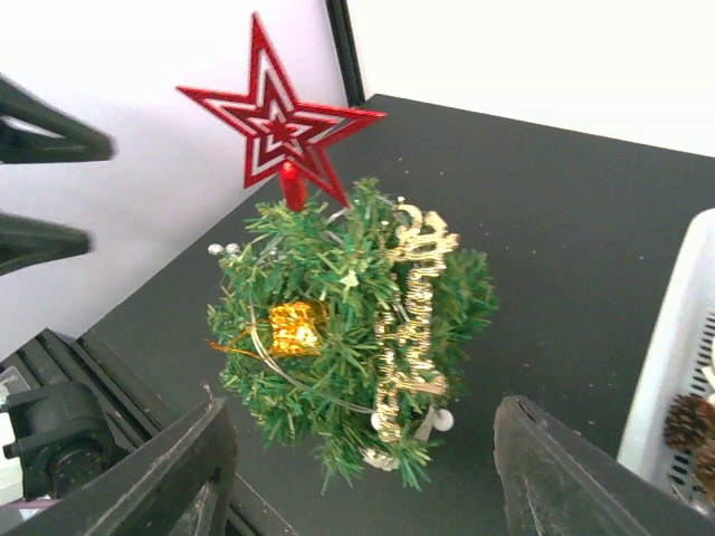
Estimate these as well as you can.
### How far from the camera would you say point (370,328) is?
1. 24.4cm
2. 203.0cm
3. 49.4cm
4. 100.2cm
1

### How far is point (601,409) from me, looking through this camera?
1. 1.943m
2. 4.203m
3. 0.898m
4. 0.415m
4

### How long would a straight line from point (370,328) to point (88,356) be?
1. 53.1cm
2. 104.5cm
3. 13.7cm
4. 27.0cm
1

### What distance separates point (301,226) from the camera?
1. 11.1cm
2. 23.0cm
2

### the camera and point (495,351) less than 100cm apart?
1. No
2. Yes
2

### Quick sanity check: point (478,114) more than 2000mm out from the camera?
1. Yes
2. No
2

